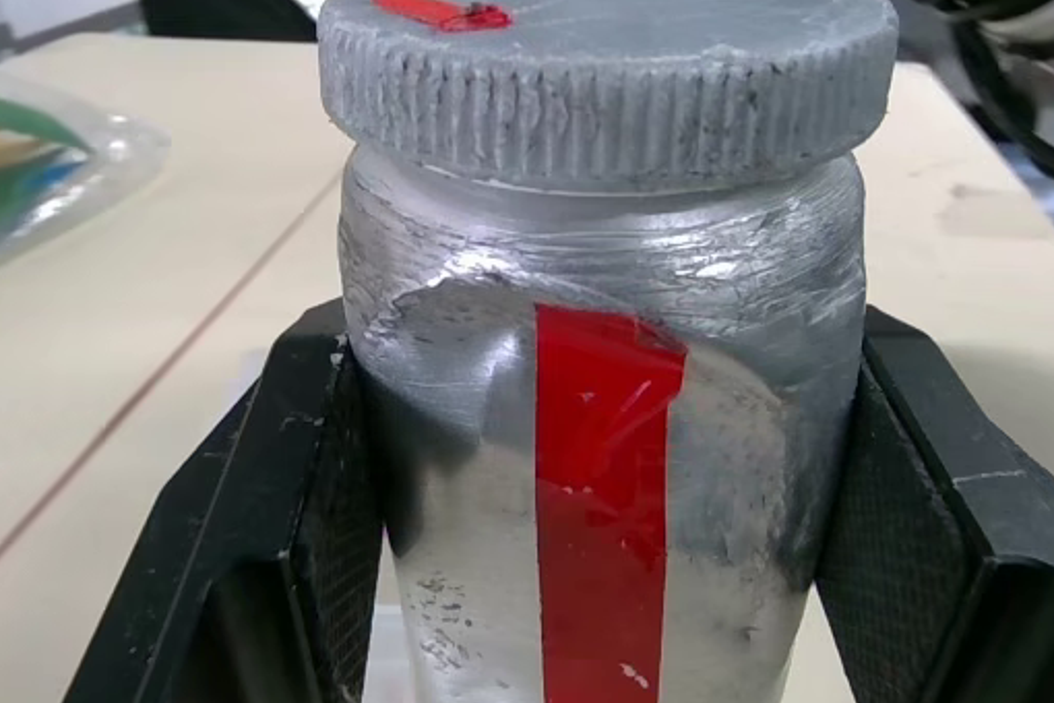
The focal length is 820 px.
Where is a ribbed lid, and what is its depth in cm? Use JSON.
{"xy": [641, 71], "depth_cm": 5.4}
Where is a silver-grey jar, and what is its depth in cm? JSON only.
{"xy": [606, 195], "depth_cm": 5.8}
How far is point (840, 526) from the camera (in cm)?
7.7
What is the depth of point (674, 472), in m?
0.065
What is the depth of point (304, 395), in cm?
7.2
